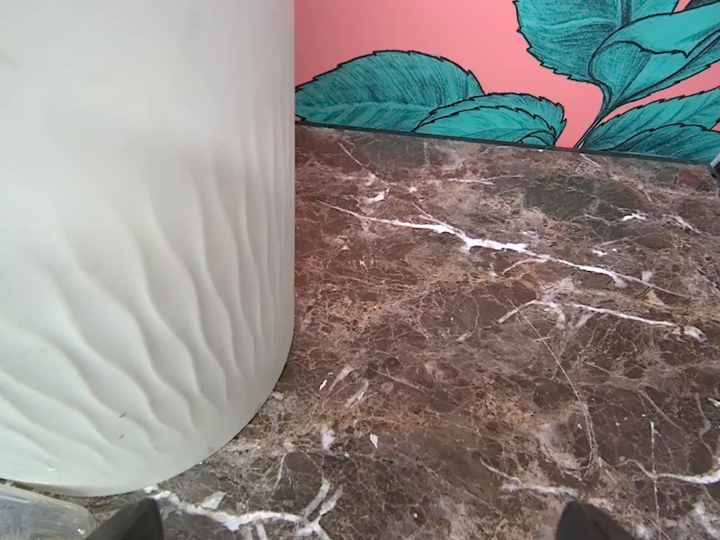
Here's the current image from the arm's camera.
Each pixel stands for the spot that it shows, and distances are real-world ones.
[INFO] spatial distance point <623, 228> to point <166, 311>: 41 cm.
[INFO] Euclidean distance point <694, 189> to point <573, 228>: 16 cm.
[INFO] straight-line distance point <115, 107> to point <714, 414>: 39 cm.
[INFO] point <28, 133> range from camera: 8 cm.
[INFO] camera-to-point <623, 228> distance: 40 cm.
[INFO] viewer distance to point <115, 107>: 9 cm.
